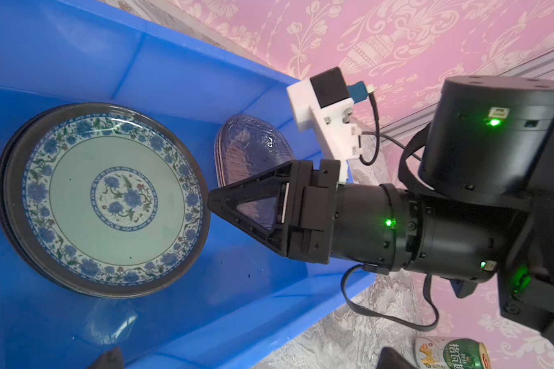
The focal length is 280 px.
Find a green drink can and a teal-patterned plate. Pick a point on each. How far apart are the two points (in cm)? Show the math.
Green drink can: pixel (444, 356), depth ≈ 53.2 cm
Teal-patterned plate: pixel (103, 213), depth ≈ 21.7 cm
Gap across the image ≈ 56.0 cm
Depth gap = 53.2 − 21.7 = 31.5 cm
Straight-line distance = √(gap across the image² + depth gap²) = √(56.0² + 31.5²) = 64.3 cm
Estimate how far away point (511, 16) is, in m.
0.471
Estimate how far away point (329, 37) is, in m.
0.469
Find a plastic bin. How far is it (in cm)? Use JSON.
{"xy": [27, 48], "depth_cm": 18.3}
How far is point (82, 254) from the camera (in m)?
0.198
